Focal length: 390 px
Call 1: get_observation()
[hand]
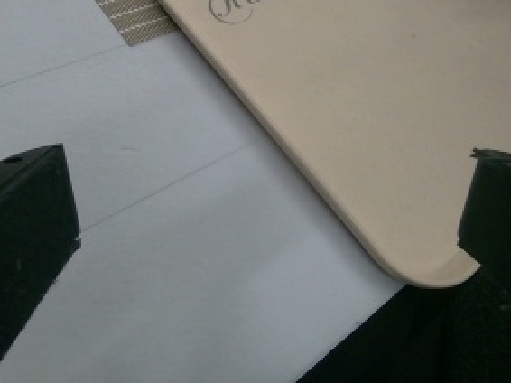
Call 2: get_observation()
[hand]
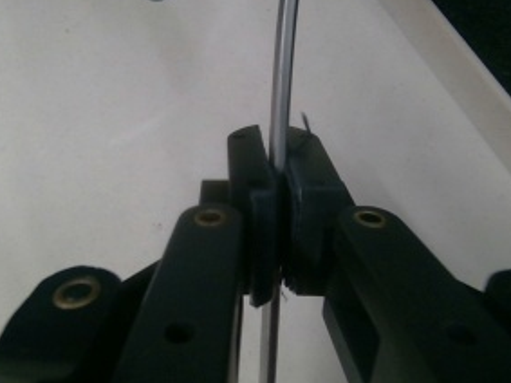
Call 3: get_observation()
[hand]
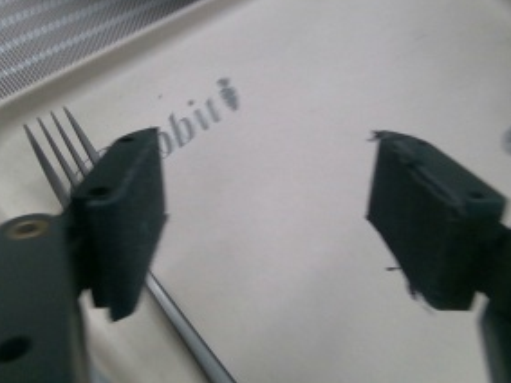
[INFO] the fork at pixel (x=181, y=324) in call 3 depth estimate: 6 inches
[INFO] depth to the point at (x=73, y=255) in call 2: 6 inches
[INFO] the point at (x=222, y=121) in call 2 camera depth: 6 inches
